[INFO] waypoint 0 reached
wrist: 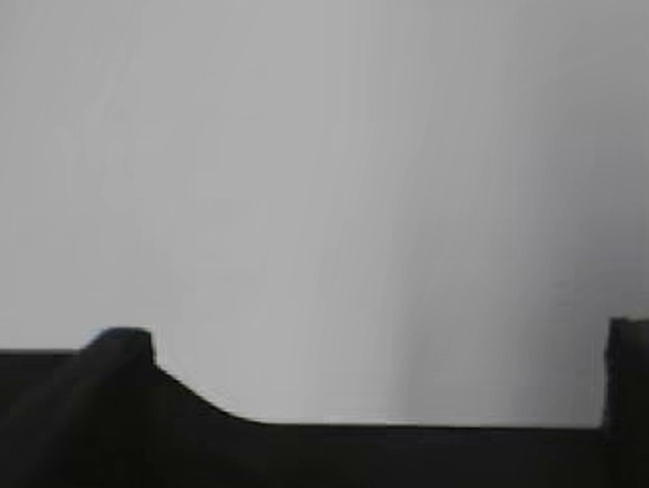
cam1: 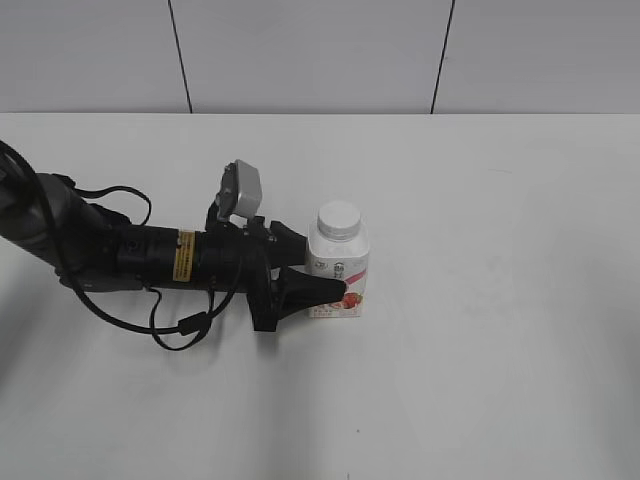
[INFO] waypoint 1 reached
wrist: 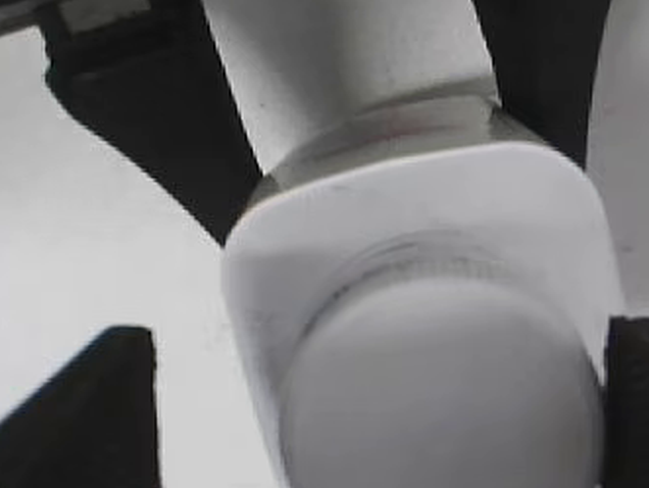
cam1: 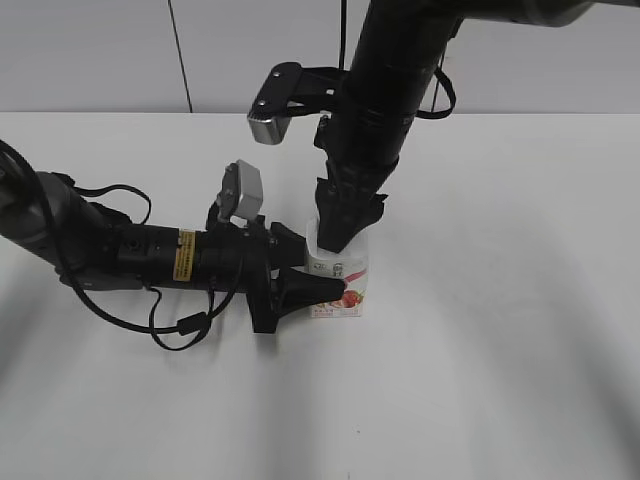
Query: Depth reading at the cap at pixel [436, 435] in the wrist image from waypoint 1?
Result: 10.9 cm or so.
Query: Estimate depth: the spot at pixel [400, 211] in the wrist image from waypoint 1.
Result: Depth: 13.3 cm.
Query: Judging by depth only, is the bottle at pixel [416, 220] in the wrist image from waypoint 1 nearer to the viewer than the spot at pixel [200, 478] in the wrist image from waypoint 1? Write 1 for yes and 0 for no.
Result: 1
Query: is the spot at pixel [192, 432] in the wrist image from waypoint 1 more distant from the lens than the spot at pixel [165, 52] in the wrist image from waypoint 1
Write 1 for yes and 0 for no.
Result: 1
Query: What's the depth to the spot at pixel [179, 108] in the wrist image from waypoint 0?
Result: Its depth is about 35.4 cm.
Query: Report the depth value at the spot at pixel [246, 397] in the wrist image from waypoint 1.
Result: Depth: 24.5 cm.
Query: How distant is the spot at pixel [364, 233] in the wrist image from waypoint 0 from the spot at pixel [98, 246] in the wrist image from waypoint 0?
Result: ~9.5 cm
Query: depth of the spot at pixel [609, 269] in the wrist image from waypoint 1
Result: It's roughly 13.4 cm from the lens.
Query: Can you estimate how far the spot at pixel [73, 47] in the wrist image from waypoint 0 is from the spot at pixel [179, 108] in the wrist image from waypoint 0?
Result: About 4.9 cm, straight-line.
